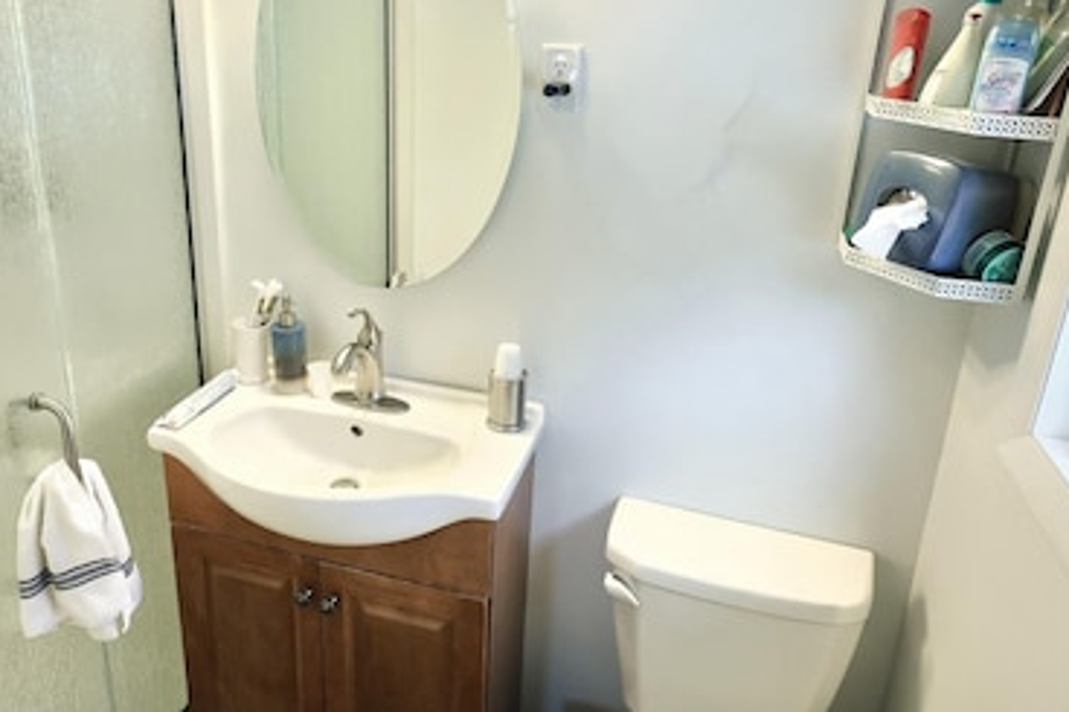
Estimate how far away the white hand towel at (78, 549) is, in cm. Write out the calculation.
Edges: (89, 460), (90, 639)
Actual size: about 28.9 cm
Size in pixels = sqrt((90 - 89)^2 + (639 - 460)^2) = 179 px
Focal length: about 820 px
Distance = focal length * actual size / size in pixels = 820 * 28.9 / 179 = 132.4 cm
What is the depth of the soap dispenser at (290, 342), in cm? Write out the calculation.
Edges: (286, 292), (291, 392)
Actual size: about 20.5 cm
Size in pixels = sqrt((291 - 286)^2 + (392 - 292)^2) = 100 px
Distance = focal length * actual size / size in pixels = 820 * 20.5 / 100 = 168.1 cm
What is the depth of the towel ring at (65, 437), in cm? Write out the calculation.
Edges: (24, 398), (83, 478)
Actual size: about 16.7 cm
Size in pixels = sqrt((83 - 24)^2 + (478 - 398)^2) = 99 px
Distance = focal length * actual size / size in pixels = 820 * 16.7 / 99 = 138.3 cm
